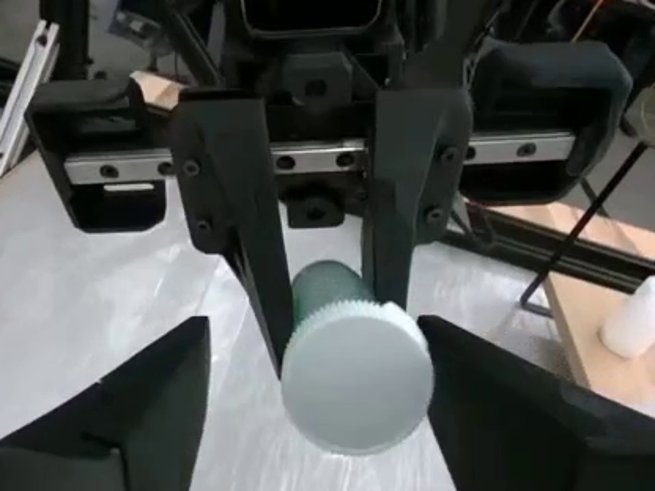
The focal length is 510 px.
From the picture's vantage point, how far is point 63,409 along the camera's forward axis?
0.064m

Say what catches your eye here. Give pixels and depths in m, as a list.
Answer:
- cap [358, 369]: 0.096 m

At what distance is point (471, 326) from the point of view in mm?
461

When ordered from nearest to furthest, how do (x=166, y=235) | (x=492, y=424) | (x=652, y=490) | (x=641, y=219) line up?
(x=652, y=490)
(x=492, y=424)
(x=166, y=235)
(x=641, y=219)

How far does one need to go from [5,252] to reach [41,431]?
1.227ft

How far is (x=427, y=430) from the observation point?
36.2cm

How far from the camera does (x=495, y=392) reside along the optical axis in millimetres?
83

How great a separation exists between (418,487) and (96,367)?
8.64 inches

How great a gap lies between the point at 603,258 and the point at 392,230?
0.531 meters

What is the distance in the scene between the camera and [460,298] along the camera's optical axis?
48.8 centimetres

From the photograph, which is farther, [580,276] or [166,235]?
[580,276]

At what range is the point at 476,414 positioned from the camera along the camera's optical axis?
8.9 centimetres

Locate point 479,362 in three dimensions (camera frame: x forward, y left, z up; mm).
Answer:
(89, -25, -20)

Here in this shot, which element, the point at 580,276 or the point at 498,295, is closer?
the point at 498,295

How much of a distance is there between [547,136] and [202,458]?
0.815 feet

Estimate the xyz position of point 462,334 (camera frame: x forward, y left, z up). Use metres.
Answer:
(0.100, -0.025, -0.017)

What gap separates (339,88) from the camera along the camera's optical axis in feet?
0.501

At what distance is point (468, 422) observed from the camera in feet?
0.300
